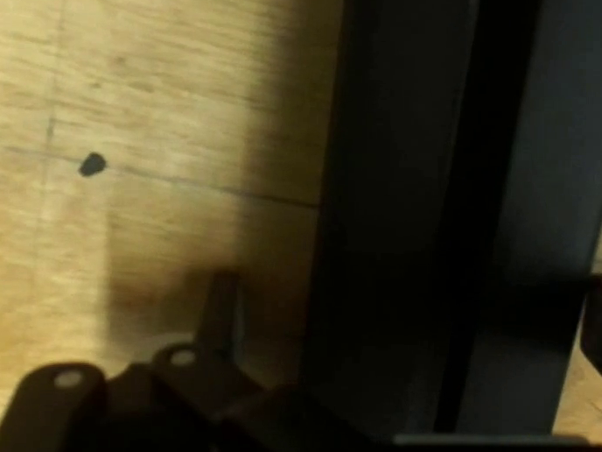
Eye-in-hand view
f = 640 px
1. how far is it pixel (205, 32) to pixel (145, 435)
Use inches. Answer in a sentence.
Pixel (145, 435) lies at a distance from pixel (205, 32) of about 3.2 in.
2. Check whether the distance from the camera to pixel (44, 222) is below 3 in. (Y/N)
N.
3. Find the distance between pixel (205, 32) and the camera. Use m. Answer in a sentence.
Pixel (205, 32) has a depth from the camera of 0.136 m.
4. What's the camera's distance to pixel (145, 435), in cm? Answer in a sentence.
The z-distance from the camera to pixel (145, 435) is 11.3 cm.
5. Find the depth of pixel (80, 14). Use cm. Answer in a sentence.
From the viewpoint of this photo, pixel (80, 14) is 13.2 cm away.
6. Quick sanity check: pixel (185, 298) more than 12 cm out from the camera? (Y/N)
Y.
